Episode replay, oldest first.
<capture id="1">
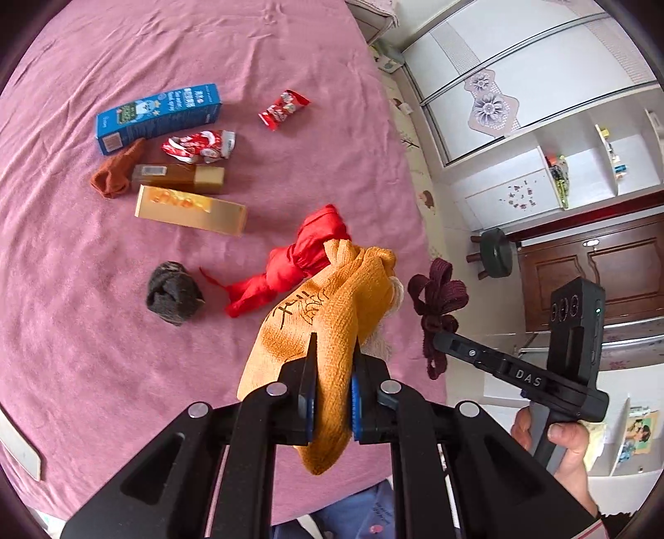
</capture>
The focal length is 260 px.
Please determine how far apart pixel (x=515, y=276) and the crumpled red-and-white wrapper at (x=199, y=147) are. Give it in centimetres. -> Approximately 274.1 centimetres
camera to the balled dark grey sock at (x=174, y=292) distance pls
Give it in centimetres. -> Approximately 19.0 centimetres
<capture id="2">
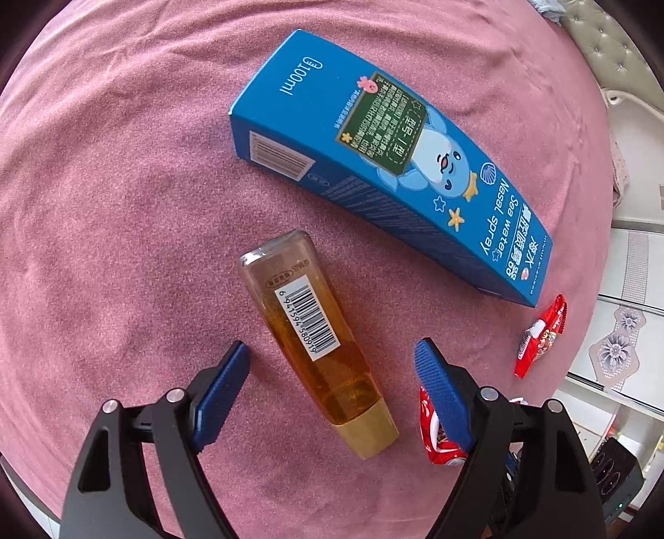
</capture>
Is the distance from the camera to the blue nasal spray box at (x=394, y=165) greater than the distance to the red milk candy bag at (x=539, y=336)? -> Nope
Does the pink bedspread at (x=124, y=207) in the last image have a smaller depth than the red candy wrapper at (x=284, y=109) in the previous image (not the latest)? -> Yep
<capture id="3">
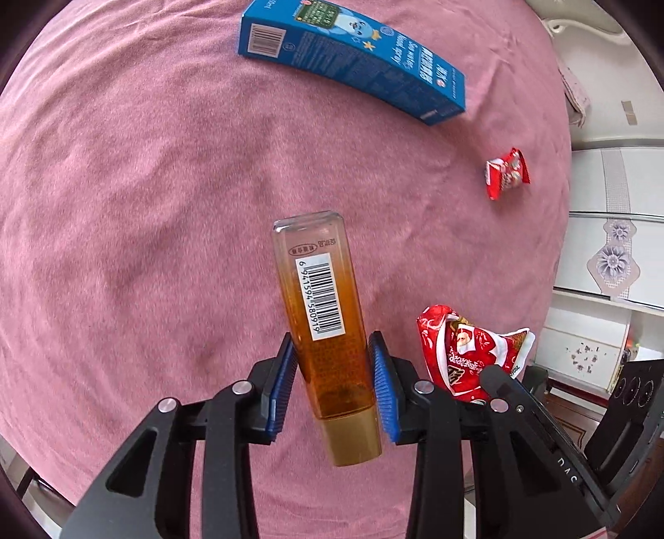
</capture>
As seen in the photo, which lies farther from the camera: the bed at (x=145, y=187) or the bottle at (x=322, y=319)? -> The bed
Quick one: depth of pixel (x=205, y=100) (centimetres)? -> Approximately 12.3 centimetres
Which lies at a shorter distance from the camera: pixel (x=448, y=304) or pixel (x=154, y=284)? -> Pixel (x=154, y=284)
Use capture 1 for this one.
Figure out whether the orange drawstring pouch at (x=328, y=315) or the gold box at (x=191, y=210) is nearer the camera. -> The orange drawstring pouch
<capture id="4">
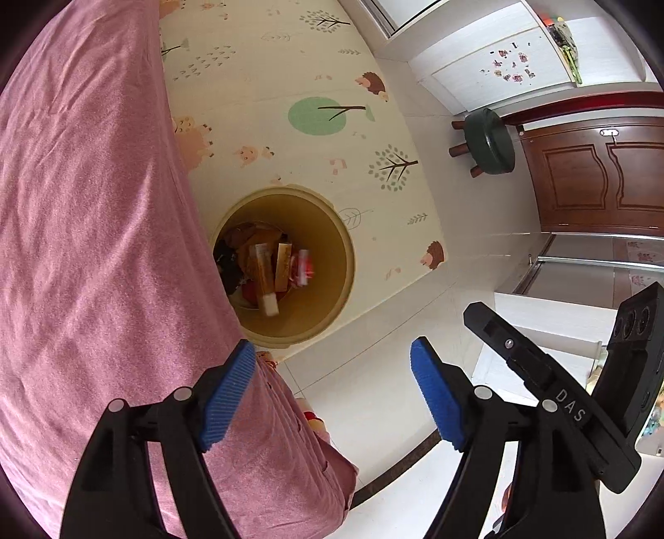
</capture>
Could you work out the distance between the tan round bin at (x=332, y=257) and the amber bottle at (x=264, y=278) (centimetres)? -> Approximately 20.1 centimetres
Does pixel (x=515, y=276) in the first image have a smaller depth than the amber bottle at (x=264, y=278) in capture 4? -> Nope
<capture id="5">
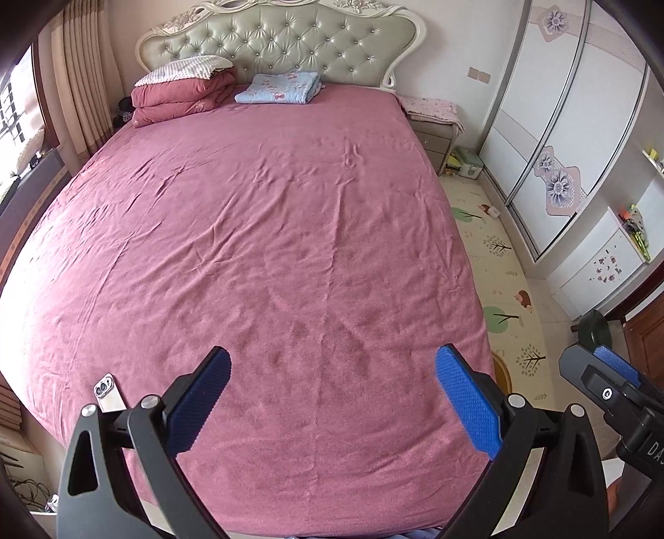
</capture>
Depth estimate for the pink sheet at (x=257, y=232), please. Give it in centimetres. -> Approximately 61.7 centimetres
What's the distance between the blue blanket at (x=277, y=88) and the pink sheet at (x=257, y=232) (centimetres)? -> Approximately 118.9 centimetres
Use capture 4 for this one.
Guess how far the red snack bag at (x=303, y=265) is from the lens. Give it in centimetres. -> Approximately 64.2 centimetres
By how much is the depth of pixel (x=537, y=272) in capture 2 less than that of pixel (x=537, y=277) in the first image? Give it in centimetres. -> 193.9 centimetres
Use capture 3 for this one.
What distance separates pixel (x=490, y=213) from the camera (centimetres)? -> Approximately 22.3 centimetres
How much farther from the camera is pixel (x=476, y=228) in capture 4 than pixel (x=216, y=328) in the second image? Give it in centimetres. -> 106.8 centimetres
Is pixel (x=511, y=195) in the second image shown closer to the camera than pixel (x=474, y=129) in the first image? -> Yep
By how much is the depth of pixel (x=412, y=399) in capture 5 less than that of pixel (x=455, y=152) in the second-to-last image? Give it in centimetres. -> 61.7 centimetres
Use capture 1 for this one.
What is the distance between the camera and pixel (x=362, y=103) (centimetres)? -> Approximately 45.6 centimetres
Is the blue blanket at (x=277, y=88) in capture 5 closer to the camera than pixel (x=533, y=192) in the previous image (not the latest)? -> Yep
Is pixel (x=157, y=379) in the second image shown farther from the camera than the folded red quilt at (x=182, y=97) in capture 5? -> Nope
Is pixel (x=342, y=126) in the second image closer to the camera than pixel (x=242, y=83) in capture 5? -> Yep
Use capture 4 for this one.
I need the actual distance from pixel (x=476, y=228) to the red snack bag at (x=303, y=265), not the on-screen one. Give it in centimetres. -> Approximately 100.8 centimetres
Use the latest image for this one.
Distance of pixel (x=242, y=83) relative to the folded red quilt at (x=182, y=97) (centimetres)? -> Approximately 54.0 centimetres
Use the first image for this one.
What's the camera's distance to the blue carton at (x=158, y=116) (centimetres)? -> Approximately 21.3 centimetres
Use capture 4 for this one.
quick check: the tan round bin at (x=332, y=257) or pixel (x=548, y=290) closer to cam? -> The tan round bin at (x=332, y=257)
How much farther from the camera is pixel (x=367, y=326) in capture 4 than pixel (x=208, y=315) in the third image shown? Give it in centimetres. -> 74.4 centimetres
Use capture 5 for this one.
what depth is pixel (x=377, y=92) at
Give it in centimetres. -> Approximately 137.9 centimetres
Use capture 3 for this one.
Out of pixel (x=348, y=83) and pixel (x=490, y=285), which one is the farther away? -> Pixel (x=490, y=285)
